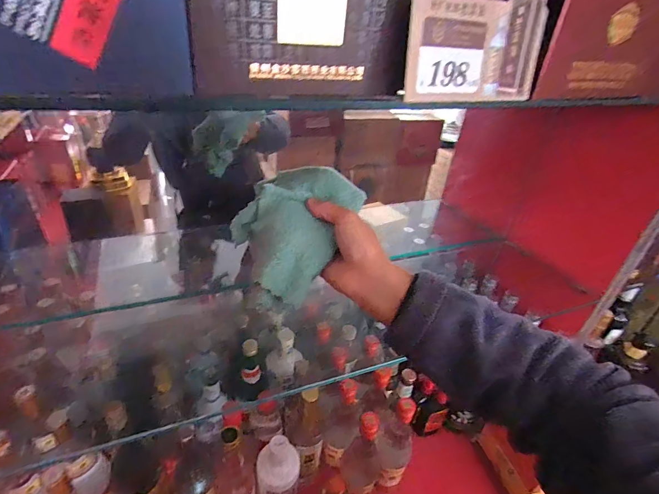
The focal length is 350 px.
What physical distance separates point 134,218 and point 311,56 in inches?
57.64

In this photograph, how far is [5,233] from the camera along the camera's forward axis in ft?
3.858

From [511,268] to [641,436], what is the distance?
2.772 feet

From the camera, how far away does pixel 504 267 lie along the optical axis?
3.461 ft

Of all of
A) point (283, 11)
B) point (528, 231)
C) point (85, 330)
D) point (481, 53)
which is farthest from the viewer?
point (528, 231)

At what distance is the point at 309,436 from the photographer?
71.0cm

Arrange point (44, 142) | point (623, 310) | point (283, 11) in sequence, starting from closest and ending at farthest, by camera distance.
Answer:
point (283, 11), point (623, 310), point (44, 142)

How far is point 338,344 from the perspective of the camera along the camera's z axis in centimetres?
77.3

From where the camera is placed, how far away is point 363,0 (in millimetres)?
276

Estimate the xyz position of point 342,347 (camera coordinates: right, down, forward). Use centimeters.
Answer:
(2.7, 22.0, 77.2)

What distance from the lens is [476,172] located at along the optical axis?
1.041 metres

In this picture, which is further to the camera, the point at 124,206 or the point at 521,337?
the point at 124,206

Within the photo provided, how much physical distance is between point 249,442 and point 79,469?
11.61 inches

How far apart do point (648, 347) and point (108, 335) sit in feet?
4.153

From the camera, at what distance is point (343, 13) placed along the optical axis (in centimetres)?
27.6

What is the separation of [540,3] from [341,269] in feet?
0.997

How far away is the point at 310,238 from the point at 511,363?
207 millimetres

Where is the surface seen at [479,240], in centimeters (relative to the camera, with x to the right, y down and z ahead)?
(45.1, -1.8, 109.9)

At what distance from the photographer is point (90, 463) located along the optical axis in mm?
572

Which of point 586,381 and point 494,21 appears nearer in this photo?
point 586,381

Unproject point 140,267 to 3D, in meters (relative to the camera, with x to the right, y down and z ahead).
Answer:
(-0.679, 0.073, 1.226)

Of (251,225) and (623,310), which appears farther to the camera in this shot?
(623,310)

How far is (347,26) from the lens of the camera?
0.929 ft
